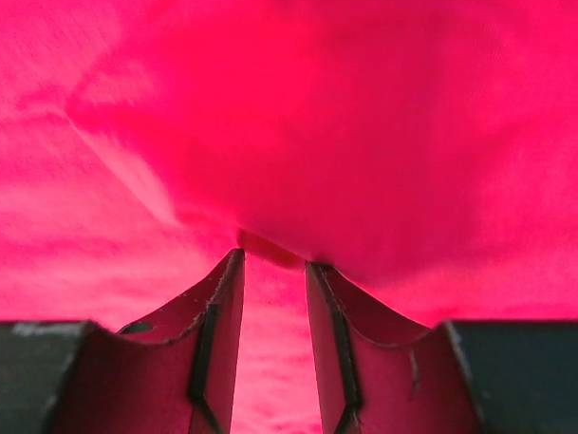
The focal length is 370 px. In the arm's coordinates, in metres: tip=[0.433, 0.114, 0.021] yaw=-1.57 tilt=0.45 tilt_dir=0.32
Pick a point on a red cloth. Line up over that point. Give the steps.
Red cloth: at (350, 121)
Where the gripper would land: (276, 248)
Offset right in the picture ≈ 0.026 m
Offset up in the picture ≈ 0.054 m
Picture right, in the arm's axes = (cos(yaw), sin(yaw)) = (cos(-1.57), sin(-1.57)) = (0.001, -1.000)
Picture up, in the arm's axes = (-sin(yaw), cos(yaw)) = (1.000, 0.001)
Move = offset right × picture right + offset up × picture up = 0.026 × (0.001, -1.000) + 0.054 × (1.000, 0.001) = (0.054, -0.026) m
Target = tip + move = (0.433, 0.114) + (0.054, -0.026) = (0.487, 0.088) m
Distance to move = √(0.054² + (-0.026)²) = 0.060 m
Lined up to begin with (within 0.02 m)? 0.060 ≥ 0.02, so no
